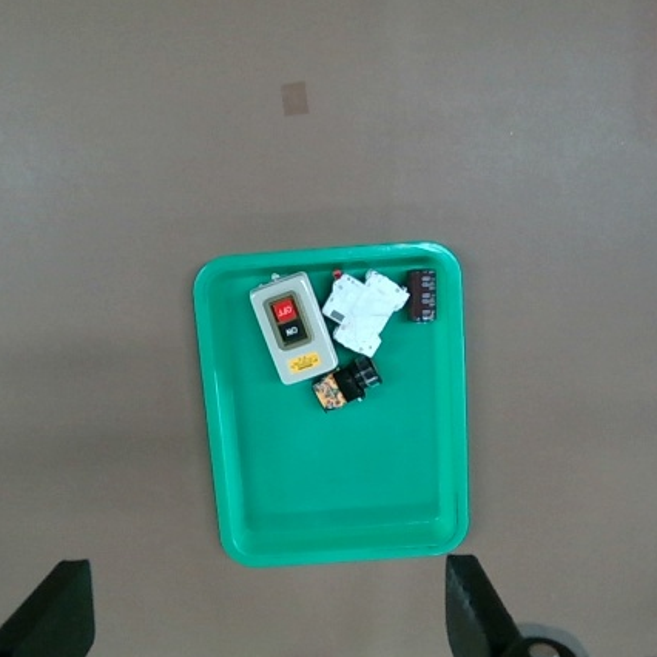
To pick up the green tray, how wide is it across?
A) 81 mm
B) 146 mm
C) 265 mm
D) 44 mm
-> C)
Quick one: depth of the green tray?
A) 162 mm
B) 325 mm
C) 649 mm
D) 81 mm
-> C)
